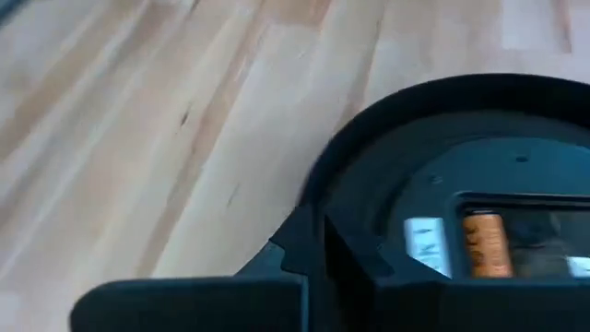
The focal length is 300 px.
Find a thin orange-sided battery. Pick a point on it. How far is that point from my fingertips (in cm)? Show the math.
Where the fingertips would meet: pixel (323, 218), depth ≈ 10.9 cm
Thin orange-sided battery: pixel (482, 222), depth ≈ 11.8 cm
Ahead = object depth − fingertip depth = 11.8 − 10.9 = 0.9 cm
Right of the fingertips ≈ 6.4 cm
Down from the fingertips ≈ 0.3 cm
Distance = √(ahead² + right² + down²) = √(0.9² + 6.4² + 0.3²) = 6.5 cm
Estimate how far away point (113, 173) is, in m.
0.20
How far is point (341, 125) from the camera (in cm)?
19.7
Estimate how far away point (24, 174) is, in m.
0.20
